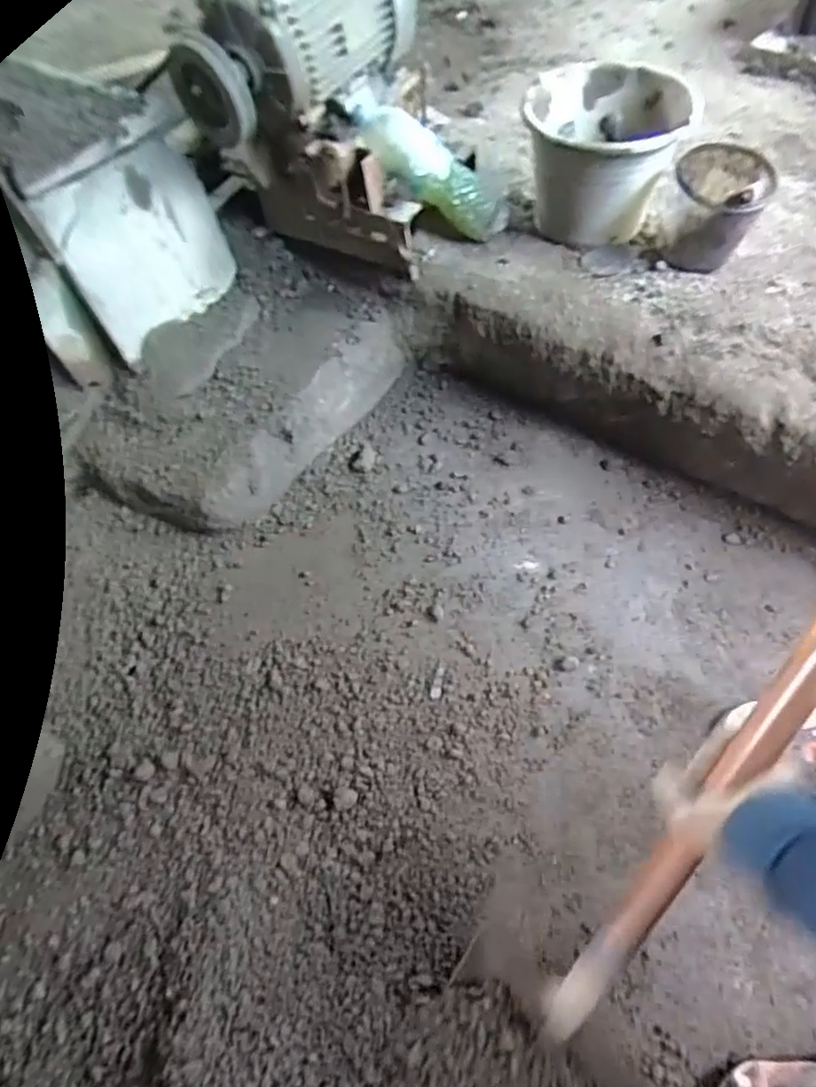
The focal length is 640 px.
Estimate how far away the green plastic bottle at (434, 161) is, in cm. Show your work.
Edges: (345, 99), (499, 232)
Real size ≈ 33.5 cm
Size in the image = √((499 - 345)² + (232 - 99)²) = 203 px
Depth = focal length · real size / size in the image = 640 · 33.5 / 203 = 105.6 cm
